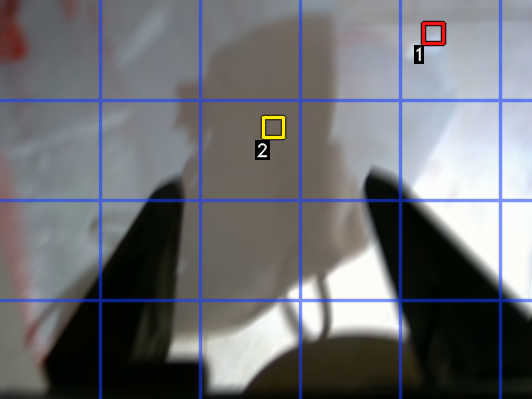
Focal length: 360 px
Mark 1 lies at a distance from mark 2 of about 17.3 cm.
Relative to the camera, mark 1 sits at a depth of 35.7 cm.
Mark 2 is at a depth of 36.8 cm.
